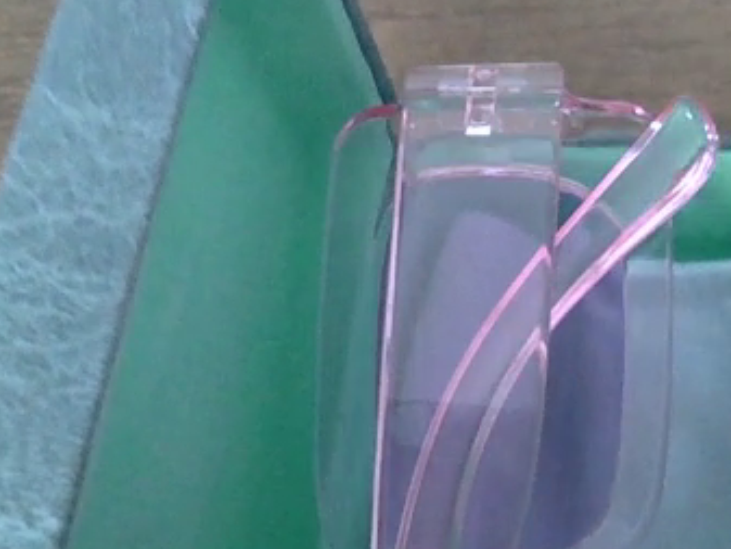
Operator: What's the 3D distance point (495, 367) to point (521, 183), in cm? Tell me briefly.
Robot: The segment joining point (495, 367) and point (521, 183) has a length of 2.2 cm.
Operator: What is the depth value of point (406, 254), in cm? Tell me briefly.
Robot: The camera is separated from point (406, 254) by 9.9 cm.
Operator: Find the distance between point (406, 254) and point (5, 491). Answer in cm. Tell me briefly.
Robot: The distance of point (406, 254) from point (5, 491) is about 5.1 cm.
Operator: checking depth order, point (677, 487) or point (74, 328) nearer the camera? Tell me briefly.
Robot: Comparing point (677, 487) and point (74, 328), the smaller distance from the camera belongs to point (74, 328).
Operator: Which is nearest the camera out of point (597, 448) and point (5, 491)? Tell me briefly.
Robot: Of point (5, 491) and point (597, 448), the one nearer the lens is point (5, 491).
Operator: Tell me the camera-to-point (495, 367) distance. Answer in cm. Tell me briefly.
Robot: Seen from the camera, point (495, 367) lies at a depth of 9.4 cm.
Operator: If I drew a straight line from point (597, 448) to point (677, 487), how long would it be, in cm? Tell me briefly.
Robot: The direct distance between point (597, 448) and point (677, 487) works out to 1.4 cm.
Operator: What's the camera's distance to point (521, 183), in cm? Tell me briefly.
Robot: Point (521, 183) appears at a camera distance of 9.8 cm.
